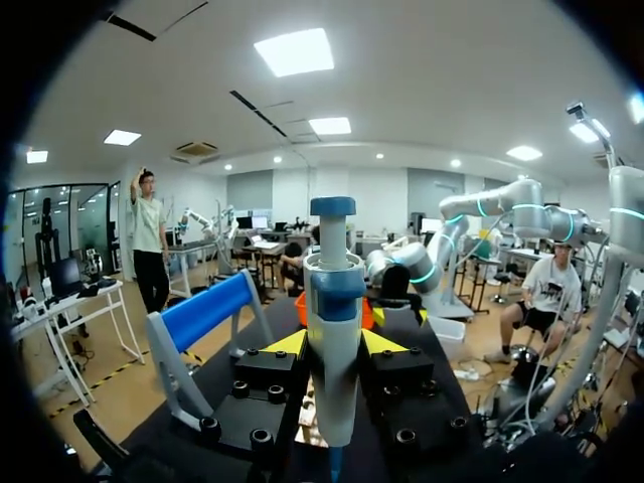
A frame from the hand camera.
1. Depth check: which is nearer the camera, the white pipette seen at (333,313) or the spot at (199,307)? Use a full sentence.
Between the white pipette seen at (333,313) and the spot at (199,307), the lens is nearest to the white pipette seen at (333,313).
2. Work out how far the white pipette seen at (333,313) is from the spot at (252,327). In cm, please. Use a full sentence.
The spot at (252,327) lies at a distance from the white pipette seen at (333,313) of about 74.3 cm.
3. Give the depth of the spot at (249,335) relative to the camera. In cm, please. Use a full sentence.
The camera sees the spot at (249,335) at a depth of 65.5 cm.
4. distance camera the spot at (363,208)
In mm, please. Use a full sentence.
Relative to the camera, the spot at (363,208) sits at a depth of 5496 mm.
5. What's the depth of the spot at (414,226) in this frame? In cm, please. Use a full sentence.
Along the camera's viewing axis, the spot at (414,226) is 522.9 cm out.
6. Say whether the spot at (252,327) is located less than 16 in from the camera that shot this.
no
